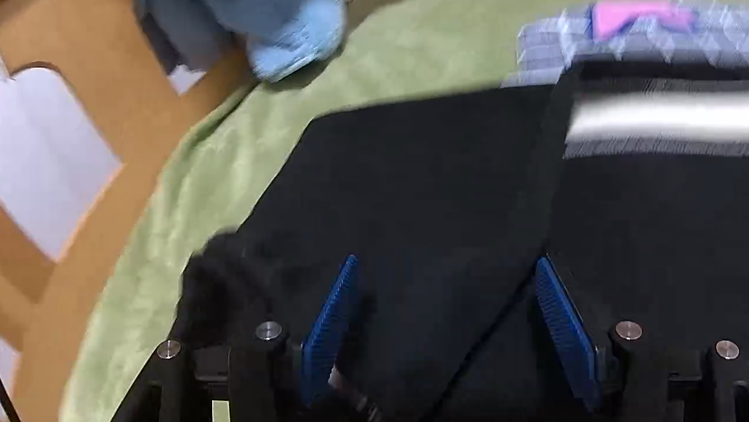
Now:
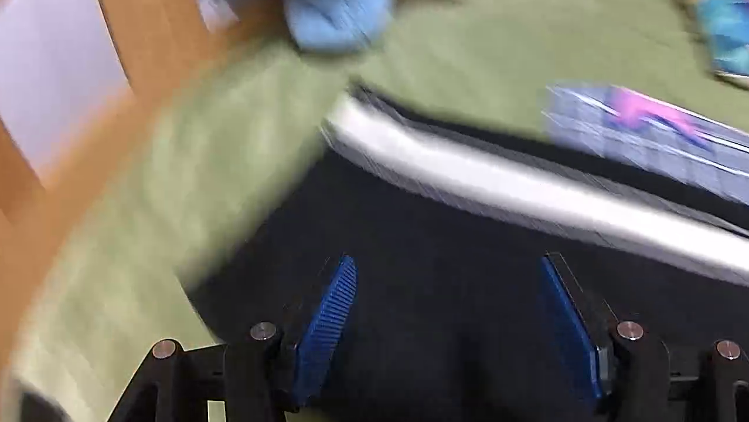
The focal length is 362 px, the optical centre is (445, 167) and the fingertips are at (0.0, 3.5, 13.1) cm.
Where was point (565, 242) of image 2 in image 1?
[563, 164]
